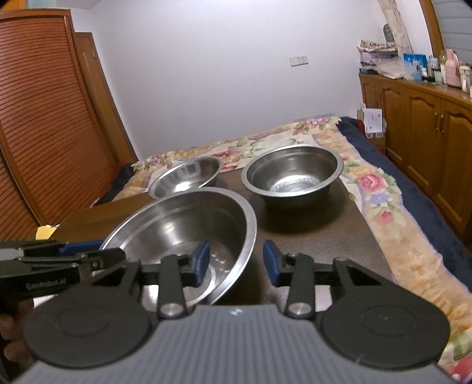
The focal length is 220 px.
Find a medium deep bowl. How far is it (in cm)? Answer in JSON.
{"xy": [292, 174], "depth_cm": 29.4}
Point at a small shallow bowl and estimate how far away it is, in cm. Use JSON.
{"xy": [186, 177], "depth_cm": 36.7}
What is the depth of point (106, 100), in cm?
178.2
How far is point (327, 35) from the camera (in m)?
1.429
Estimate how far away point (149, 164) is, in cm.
132.9
